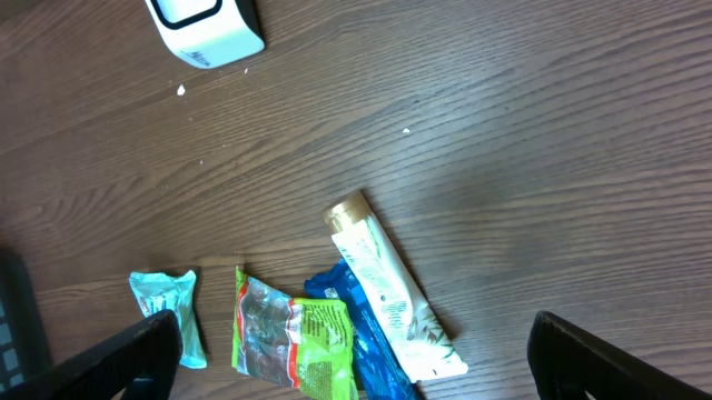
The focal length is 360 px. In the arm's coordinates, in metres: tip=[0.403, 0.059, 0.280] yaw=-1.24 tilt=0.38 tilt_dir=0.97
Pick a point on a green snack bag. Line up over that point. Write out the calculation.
Green snack bag: pixel (293, 337)
Spot straight below the gripper: (419, 198)
Error right in the picture ≈ -0.126 m
Error up in the picture ≈ -0.147 m
Picture right, in the arm's axes = (cos(yaw), sin(yaw)) = (cos(-1.24), sin(-1.24)) = (0.325, -0.946)
Picture up, in the arm's axes = (-sin(yaw), cos(yaw)) = (0.946, 0.325)
Move = error right · picture right + error up · picture up = -0.126 · (0.325, -0.946) + (-0.147) · (0.946, 0.325) = (-0.180, 0.071) m
Target = tip + move = (0.403, 0.059) + (-0.180, 0.071) = (0.223, 0.130) m
Distance to move = √((-0.180)² + 0.071²) = 0.193 m
Already lined up (within 0.02 m)? 0.193 ≥ 0.02, so no
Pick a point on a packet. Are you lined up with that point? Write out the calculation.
Packet: pixel (161, 290)
Spot straight below the gripper: (419, 198)
Error right in the picture ≈ -0.301 m
Error up in the picture ≈ -0.119 m
Picture right, in the arm's axes = (cos(yaw), sin(yaw)) = (cos(-1.24), sin(-1.24)) = (0.325, -0.946)
Picture up, in the arm's axes = (-sin(yaw), cos(yaw)) = (0.946, 0.325)
Move = error right · picture right + error up · picture up = -0.301 · (0.325, -0.946) + (-0.119) · (0.946, 0.325) = (-0.210, 0.246) m
Target = tip + move = (0.403, 0.059) + (-0.210, 0.246) = (0.193, 0.305) m
Distance to move = √((-0.210)² + 0.246²) = 0.323 m
Lined up (within 0.02 m)? 0.323 ≥ 0.02, so no
